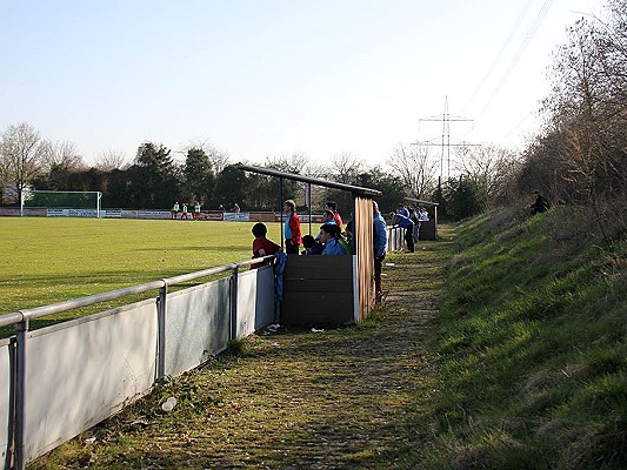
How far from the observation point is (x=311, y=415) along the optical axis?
708cm

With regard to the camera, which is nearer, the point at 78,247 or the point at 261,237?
the point at 261,237

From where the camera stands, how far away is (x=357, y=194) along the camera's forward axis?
13038 mm

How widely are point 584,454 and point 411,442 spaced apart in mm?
1892

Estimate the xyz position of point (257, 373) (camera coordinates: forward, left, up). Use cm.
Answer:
(890, 60, -147)

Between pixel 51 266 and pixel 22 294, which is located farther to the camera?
pixel 51 266

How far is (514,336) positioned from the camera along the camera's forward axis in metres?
8.57

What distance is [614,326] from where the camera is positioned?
7.00 metres

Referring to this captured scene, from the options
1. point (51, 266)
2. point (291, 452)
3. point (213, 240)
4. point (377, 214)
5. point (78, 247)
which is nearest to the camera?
point (291, 452)

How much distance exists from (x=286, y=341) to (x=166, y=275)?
955cm

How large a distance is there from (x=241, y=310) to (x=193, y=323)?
6.06ft

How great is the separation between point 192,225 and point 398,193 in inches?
716

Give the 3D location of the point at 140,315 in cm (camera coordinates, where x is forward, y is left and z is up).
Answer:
(722, 149, -70)

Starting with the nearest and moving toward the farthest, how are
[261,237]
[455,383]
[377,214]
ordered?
[455,383] → [261,237] → [377,214]

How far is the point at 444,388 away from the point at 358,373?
140 cm

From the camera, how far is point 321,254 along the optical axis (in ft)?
42.3

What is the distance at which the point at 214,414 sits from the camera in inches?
281

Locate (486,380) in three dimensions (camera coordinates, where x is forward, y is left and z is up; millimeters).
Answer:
(7324, -1524, -1280)

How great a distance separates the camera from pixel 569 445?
4544 millimetres

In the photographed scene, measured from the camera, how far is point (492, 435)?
5.17 metres

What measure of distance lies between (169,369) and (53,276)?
12.4 meters

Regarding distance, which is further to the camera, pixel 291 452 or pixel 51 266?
pixel 51 266

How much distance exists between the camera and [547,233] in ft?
50.5
